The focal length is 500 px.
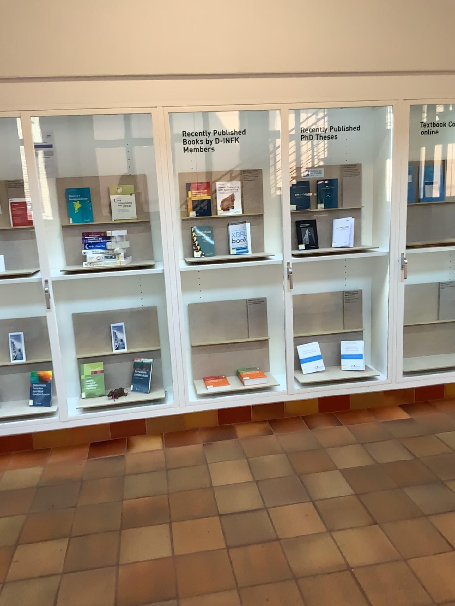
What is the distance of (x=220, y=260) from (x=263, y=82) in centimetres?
118

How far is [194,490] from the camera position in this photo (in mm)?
2809

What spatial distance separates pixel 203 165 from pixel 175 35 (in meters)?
0.87

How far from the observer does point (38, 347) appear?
3.59 meters

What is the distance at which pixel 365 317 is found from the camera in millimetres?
3979

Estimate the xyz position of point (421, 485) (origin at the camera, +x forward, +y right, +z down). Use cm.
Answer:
(272, 105, 102)

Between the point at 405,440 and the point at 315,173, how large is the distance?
1964 millimetres

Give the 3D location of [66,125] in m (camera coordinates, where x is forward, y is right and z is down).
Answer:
(3.40, -1.08, -1.15)

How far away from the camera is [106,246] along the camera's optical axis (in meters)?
3.53

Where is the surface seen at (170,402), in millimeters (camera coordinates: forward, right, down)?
(3570, -396, 752)

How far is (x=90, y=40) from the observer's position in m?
2.94

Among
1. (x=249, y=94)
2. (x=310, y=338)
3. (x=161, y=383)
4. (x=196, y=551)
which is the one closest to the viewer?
(x=196, y=551)

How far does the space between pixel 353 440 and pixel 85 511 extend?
5.51 feet

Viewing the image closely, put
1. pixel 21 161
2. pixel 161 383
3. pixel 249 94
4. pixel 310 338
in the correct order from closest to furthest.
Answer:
pixel 249 94 < pixel 21 161 < pixel 161 383 < pixel 310 338

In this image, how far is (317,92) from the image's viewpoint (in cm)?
324

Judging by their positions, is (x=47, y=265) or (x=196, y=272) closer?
(x=47, y=265)

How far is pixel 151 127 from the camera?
313 centimetres

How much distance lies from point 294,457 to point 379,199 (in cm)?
194

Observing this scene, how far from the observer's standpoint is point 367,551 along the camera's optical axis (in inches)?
89.1

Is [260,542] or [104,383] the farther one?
[104,383]

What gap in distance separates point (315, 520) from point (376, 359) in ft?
5.75

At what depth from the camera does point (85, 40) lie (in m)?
2.94

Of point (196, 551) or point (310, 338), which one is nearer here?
point (196, 551)
